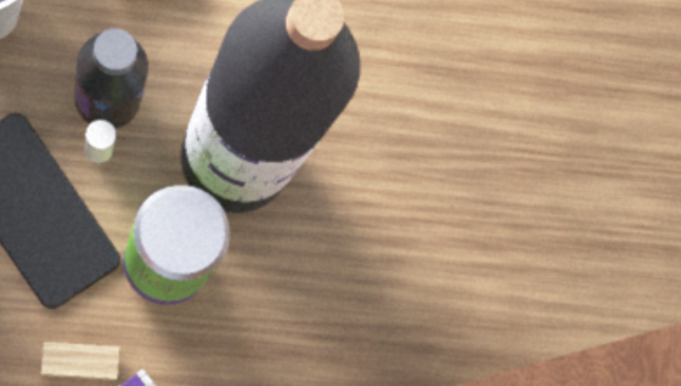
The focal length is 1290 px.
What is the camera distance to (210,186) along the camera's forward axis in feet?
3.15

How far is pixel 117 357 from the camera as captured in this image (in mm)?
946

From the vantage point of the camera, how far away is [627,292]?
1.07 meters

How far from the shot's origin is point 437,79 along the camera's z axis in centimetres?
107.4

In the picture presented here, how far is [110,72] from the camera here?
90.4 cm

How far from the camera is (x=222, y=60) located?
2.585ft

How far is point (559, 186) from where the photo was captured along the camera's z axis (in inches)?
42.38

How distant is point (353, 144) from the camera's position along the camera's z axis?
3.427 ft
